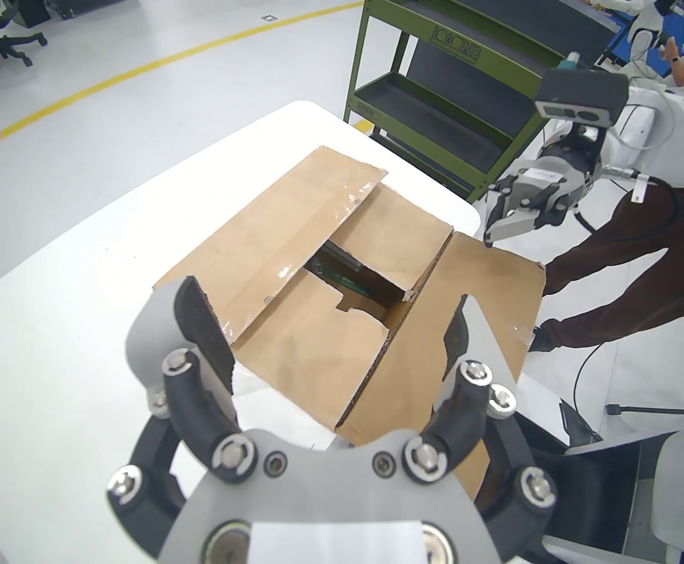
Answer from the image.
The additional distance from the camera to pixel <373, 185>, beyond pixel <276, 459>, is 29cm.
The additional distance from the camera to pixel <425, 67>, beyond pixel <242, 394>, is 85cm.
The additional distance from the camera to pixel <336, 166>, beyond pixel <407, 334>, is 9cm.
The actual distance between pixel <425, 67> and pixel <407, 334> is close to 155cm.
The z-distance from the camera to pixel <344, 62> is 208cm.
